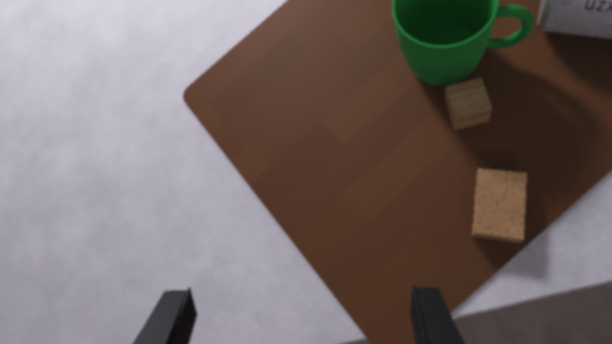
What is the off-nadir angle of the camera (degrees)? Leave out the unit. 21
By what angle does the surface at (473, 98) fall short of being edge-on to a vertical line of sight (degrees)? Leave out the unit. 90
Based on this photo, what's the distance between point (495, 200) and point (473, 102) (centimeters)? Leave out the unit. 9
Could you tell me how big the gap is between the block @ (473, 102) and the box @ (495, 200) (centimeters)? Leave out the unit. 5
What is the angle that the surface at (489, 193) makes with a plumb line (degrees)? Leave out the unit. 90
